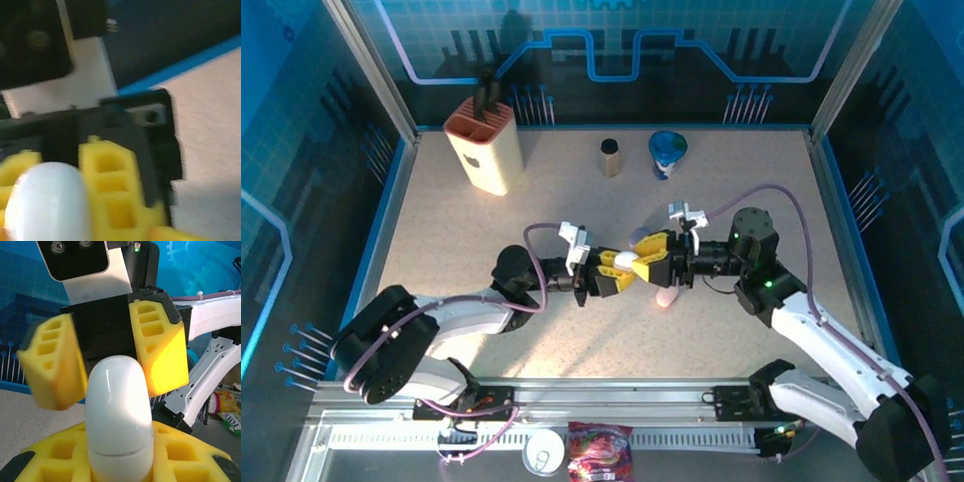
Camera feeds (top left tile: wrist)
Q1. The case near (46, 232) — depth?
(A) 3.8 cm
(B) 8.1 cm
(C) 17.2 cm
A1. (B) 8.1 cm

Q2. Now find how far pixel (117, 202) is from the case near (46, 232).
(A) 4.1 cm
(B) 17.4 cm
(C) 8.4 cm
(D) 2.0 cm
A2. (A) 4.1 cm

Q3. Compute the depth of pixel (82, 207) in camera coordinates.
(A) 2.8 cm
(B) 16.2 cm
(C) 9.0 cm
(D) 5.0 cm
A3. (C) 9.0 cm

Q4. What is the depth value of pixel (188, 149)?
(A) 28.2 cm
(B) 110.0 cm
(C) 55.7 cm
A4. (C) 55.7 cm

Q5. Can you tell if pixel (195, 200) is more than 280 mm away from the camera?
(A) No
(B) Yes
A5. (B) Yes

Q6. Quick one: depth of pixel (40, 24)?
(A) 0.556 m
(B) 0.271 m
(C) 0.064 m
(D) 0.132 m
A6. (D) 0.132 m

